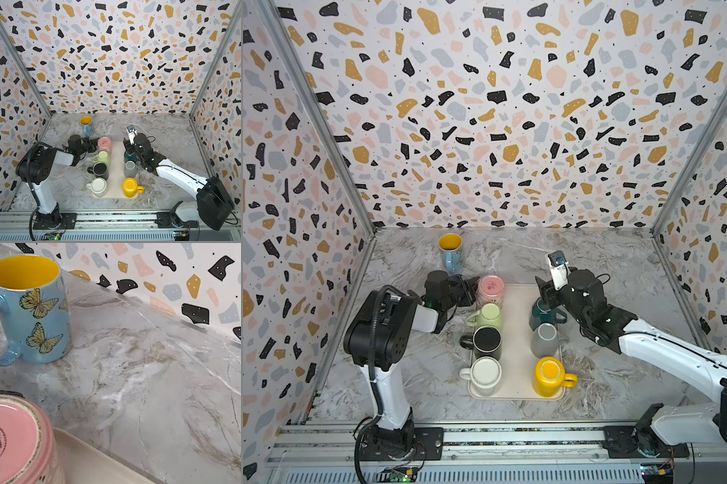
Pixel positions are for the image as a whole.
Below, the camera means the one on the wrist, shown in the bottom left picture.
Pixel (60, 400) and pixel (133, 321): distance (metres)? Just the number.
0.195

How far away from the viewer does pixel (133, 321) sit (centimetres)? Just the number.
53.6

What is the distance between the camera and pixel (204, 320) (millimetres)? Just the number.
547

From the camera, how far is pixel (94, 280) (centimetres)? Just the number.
65.1

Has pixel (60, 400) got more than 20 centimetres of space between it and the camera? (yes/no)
Yes.

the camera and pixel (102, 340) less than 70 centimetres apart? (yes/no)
Yes.

